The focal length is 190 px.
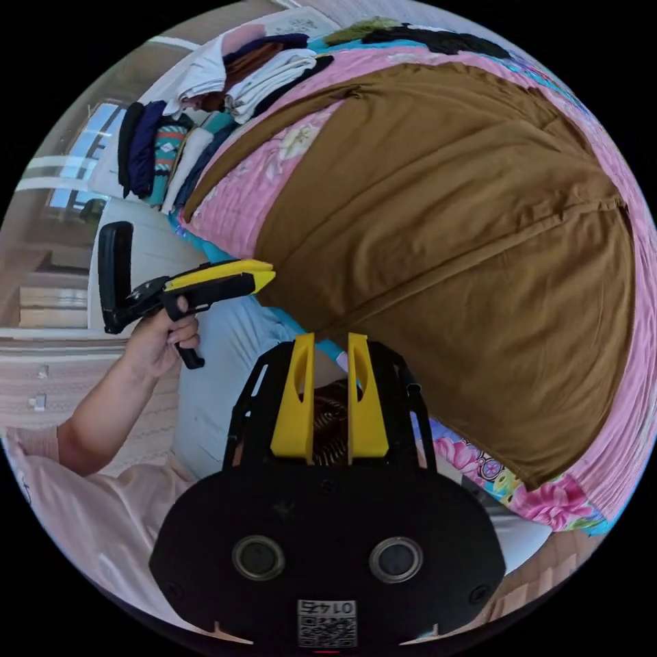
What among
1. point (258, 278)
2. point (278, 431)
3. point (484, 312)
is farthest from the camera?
point (258, 278)

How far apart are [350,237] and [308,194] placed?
8.2 centimetres

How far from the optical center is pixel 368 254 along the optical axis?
0.149 metres

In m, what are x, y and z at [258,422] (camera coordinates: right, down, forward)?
(-0.028, 0.034, 0.066)

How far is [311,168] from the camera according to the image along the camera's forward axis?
0.174m

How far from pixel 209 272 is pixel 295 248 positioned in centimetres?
9.0

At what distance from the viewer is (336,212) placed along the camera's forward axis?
16.1cm

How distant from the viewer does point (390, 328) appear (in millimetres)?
152

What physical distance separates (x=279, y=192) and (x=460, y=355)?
261mm

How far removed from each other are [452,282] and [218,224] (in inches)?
14.60

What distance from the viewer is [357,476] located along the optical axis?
46 millimetres

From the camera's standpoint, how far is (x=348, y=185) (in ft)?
0.504

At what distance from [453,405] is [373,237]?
16.0 cm

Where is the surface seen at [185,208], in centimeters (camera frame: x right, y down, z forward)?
(-39.9, -34.8, 36.9)

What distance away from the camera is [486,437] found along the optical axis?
13.2cm

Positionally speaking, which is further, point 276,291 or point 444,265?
point 276,291

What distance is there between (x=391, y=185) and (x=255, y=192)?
206 mm

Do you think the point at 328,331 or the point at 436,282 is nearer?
the point at 436,282

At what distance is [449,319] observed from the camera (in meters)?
0.123

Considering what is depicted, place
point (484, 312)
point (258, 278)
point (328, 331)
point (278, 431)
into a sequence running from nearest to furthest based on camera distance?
point (278, 431)
point (484, 312)
point (258, 278)
point (328, 331)

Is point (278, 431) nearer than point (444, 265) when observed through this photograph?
Yes

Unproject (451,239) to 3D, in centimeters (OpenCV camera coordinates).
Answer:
(8.9, -7.0, 11.4)

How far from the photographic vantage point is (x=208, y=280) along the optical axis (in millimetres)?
148
